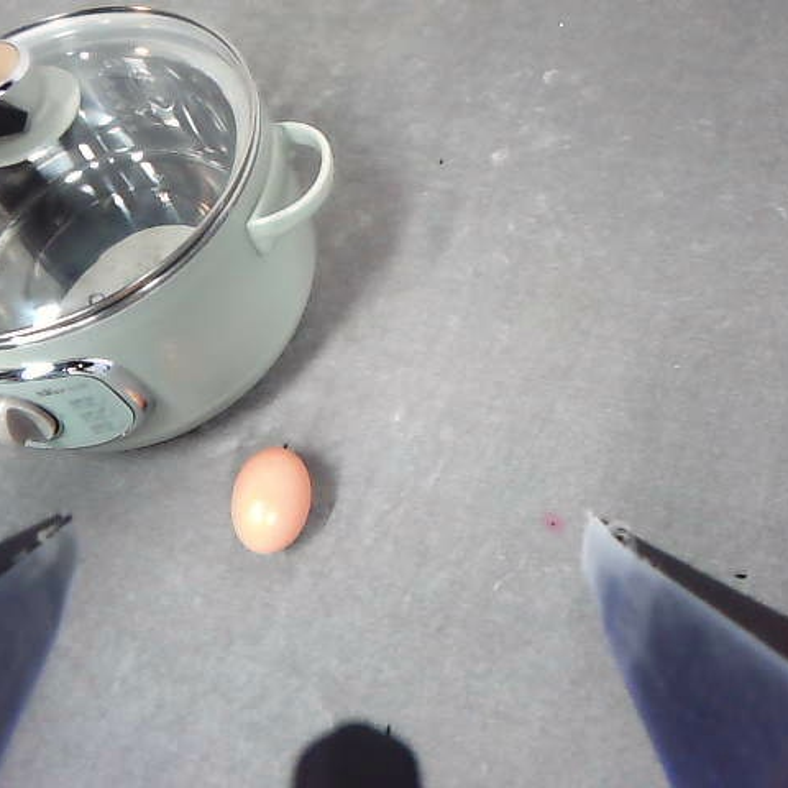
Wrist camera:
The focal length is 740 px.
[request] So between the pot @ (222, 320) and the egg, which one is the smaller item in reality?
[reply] The egg.
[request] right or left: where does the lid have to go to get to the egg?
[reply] Right.
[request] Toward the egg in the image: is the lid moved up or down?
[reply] Down.
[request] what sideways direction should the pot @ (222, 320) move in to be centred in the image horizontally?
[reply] Right.
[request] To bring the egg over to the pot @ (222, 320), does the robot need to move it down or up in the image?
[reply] Up.
